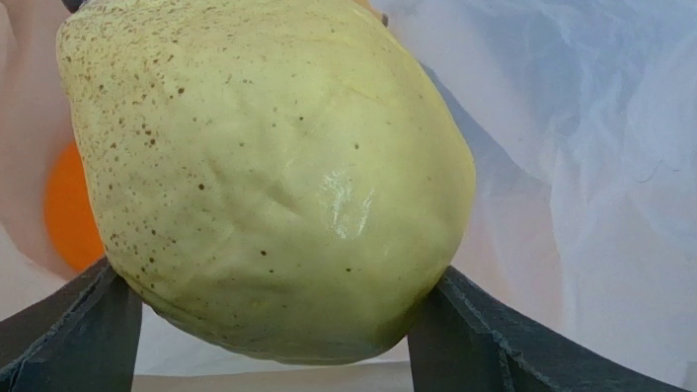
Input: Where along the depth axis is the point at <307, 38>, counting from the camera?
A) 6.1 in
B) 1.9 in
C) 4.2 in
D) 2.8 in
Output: C
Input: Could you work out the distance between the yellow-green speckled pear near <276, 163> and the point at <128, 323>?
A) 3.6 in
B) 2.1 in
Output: B
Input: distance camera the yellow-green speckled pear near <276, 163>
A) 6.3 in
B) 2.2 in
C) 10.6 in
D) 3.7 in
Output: D
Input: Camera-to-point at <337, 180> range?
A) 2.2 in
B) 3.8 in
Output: B
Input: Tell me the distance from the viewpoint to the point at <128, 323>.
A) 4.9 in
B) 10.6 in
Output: A
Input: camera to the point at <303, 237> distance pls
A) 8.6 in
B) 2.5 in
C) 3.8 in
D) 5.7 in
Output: C
